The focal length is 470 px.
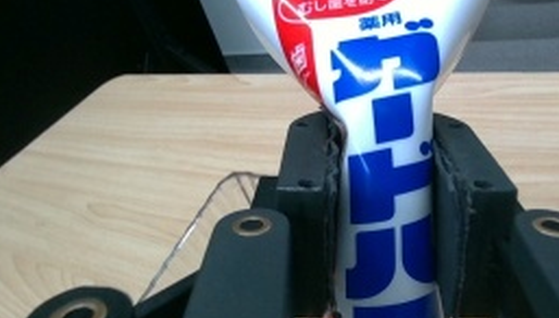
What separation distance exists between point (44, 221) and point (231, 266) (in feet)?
1.25

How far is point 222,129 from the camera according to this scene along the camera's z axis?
0.41 meters

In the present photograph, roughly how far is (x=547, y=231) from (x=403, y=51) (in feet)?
0.13

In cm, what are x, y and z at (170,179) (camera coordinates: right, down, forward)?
(-8.3, 1.5, 38.3)

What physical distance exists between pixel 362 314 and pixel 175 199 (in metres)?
0.29

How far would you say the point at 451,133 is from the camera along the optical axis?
0.291 ft

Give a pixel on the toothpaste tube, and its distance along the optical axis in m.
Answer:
(370, 131), 0.084 m

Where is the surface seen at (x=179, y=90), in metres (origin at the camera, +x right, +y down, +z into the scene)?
(-0.102, -0.072, 0.500)

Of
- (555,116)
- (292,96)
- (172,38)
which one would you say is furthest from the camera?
(172,38)

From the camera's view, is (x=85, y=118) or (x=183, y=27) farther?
(x=183, y=27)

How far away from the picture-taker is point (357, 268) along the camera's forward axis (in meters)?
0.08

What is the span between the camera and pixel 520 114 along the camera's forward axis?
0.984ft

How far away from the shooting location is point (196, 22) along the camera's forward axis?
5.020 feet

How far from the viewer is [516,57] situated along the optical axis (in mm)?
1275

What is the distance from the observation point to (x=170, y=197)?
1.201 ft

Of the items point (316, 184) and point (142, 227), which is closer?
point (316, 184)

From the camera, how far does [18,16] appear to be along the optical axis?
1.22m

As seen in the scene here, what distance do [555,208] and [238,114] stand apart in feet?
0.89
